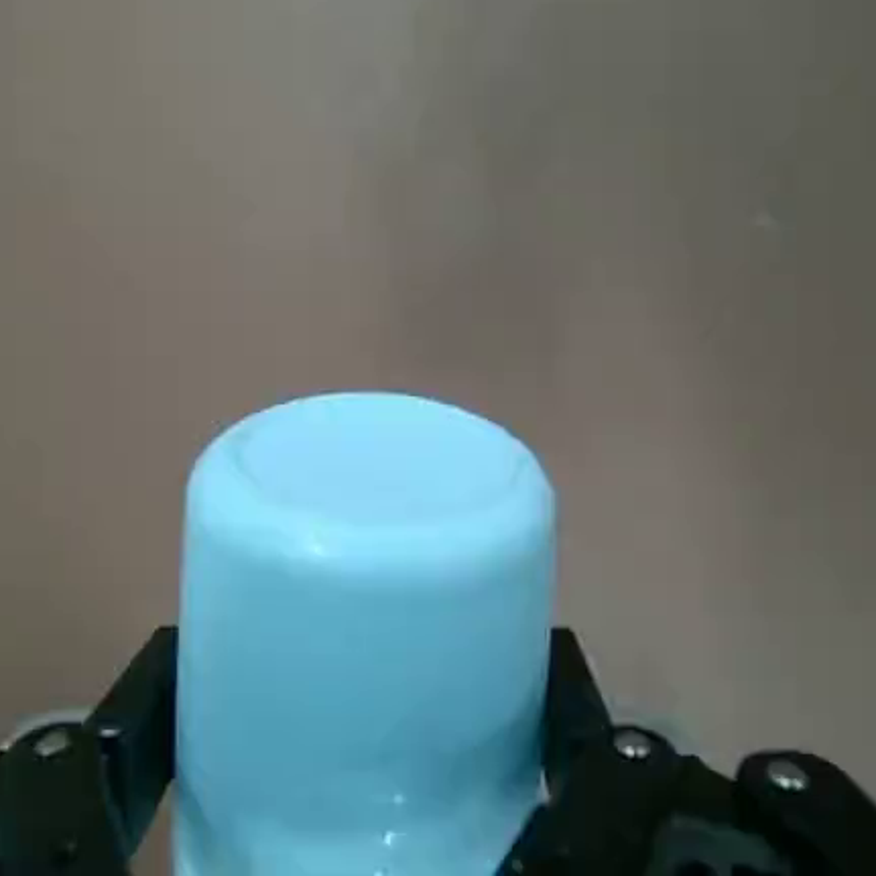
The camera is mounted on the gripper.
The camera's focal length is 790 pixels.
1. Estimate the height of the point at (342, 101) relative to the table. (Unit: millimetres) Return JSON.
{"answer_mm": 0}
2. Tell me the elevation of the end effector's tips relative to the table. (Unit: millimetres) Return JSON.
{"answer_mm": 217}
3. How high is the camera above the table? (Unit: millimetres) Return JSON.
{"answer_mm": 369}
